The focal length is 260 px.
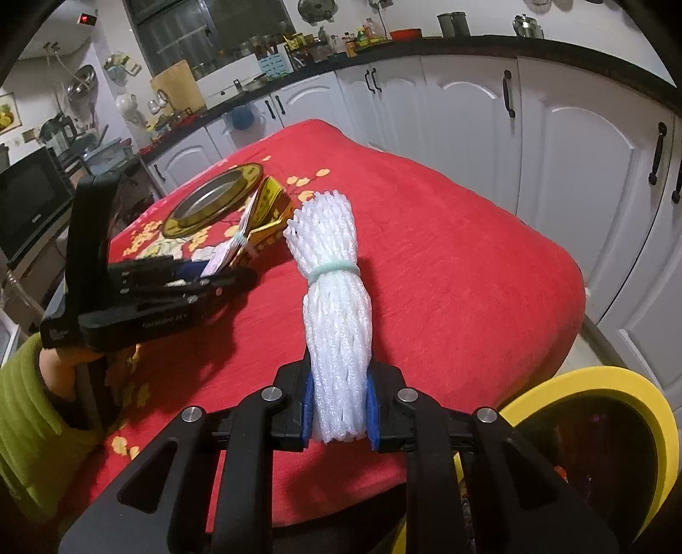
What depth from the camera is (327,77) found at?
1.203m

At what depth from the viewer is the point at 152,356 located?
189 mm

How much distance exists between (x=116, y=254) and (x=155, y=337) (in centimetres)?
47.0

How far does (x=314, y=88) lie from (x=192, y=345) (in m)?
1.564

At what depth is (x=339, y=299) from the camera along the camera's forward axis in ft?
0.337

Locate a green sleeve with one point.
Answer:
(26,422)

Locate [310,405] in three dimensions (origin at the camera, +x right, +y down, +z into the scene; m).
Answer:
(-0.010, 0.042, 0.081)

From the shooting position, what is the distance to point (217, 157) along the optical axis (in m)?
1.299

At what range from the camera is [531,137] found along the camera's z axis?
1.412ft

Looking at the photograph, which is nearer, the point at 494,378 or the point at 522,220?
the point at 494,378

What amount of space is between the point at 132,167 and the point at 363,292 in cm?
167.0

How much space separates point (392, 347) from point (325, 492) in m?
0.090

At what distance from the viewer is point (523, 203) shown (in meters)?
0.582

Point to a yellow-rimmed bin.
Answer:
(597,435)

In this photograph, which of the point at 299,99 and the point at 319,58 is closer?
the point at 299,99

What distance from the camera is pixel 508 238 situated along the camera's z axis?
6.48 inches

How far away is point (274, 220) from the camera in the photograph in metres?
0.209

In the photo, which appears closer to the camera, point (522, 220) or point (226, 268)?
point (226, 268)

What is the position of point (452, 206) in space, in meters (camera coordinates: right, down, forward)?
(0.094, -0.061, 0.198)
